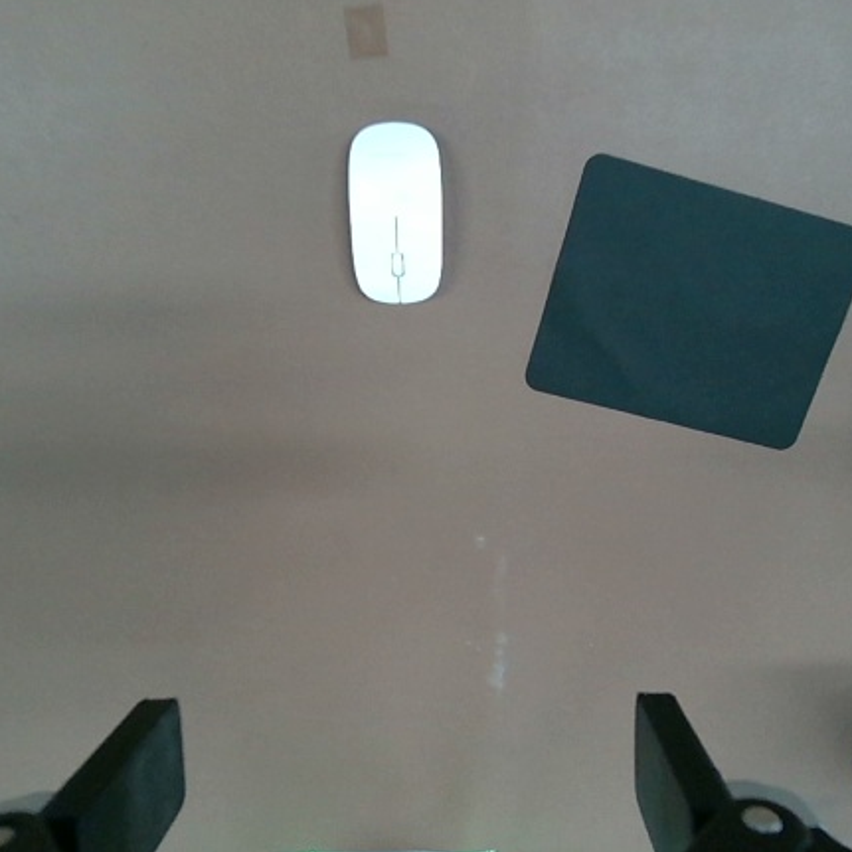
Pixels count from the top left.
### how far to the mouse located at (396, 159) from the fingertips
39 cm.

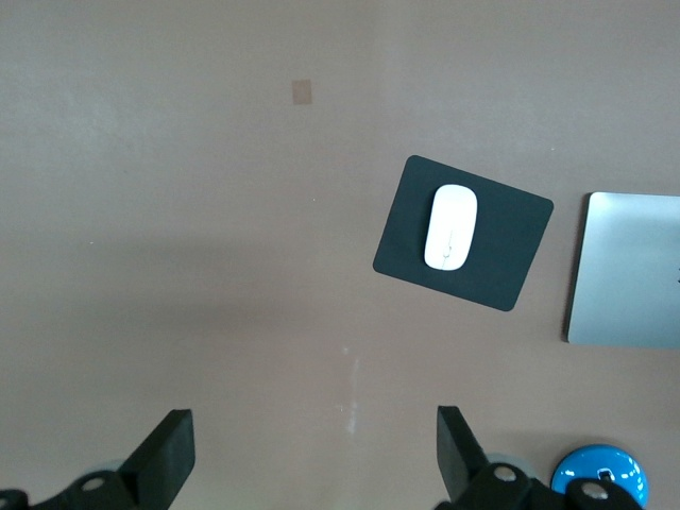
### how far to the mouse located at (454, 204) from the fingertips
41 cm.

